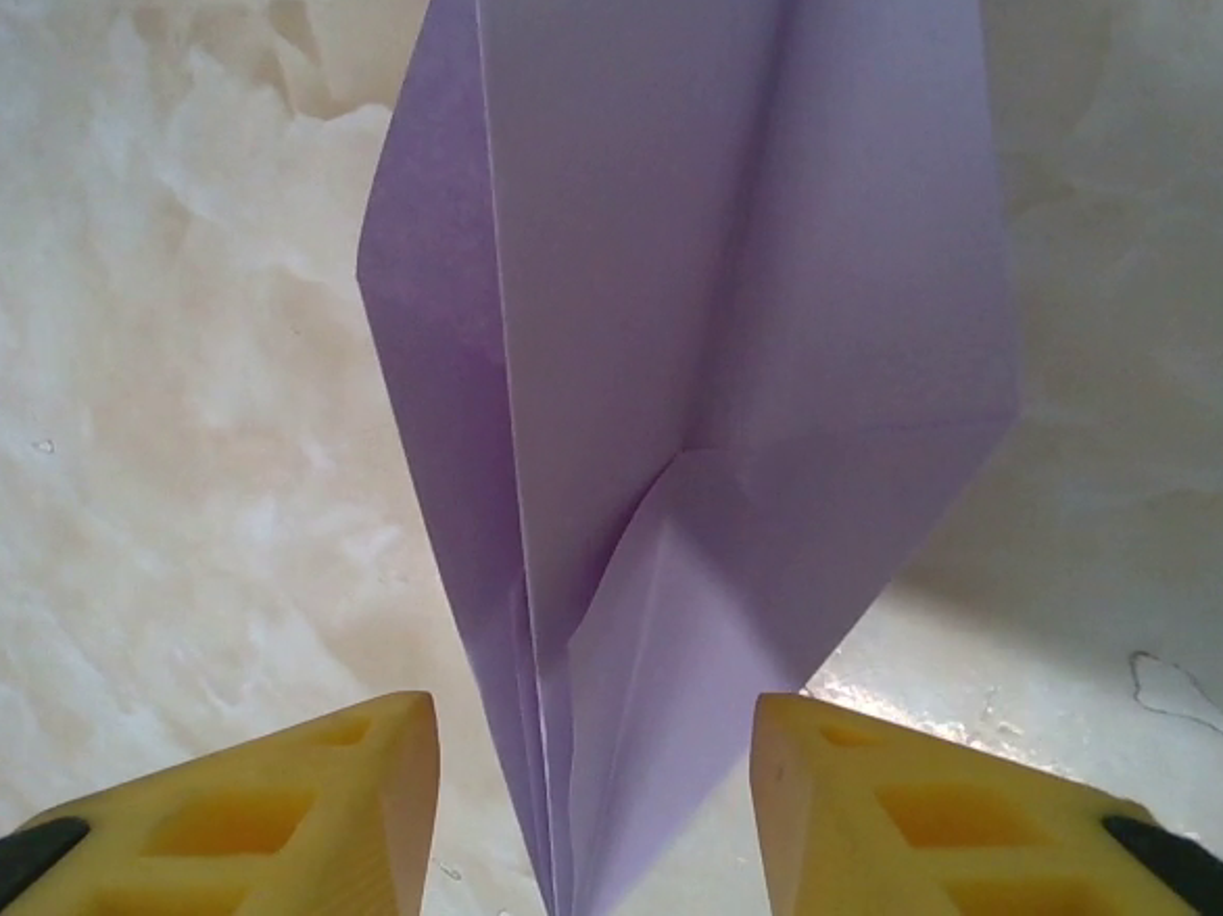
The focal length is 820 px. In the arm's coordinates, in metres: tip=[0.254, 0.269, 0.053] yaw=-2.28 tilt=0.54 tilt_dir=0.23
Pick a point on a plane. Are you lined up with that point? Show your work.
Plane: pixel (696, 332)
Spot straight below the gripper: (694, 626)
Error right in the image ≈ 0.000 m
Error up in the image ≈ 0.045 m
Image right, in the arm's axes = (cos(yaw), sin(yaw)) = (cos(-2.28), sin(-2.28)) = (-0.651, -0.759)
Image up, in the arm's axes = (-sin(yaw), cos(yaw)) = (0.759, -0.651)
Move = error right × image right + error up × image up = 0.000 × (-0.651, -0.759) + 0.045 × (0.759, -0.651) = (0.034, -0.029) m
New position = tip + move = (0.254, 0.269) + (0.034, -0.029) = (0.288, 0.240) m
Length of the move = √(0.034² + (-0.029)²) = 0.045 m
Lined up (within 0.02 m)? 0.045 ≥ 0.02, so no
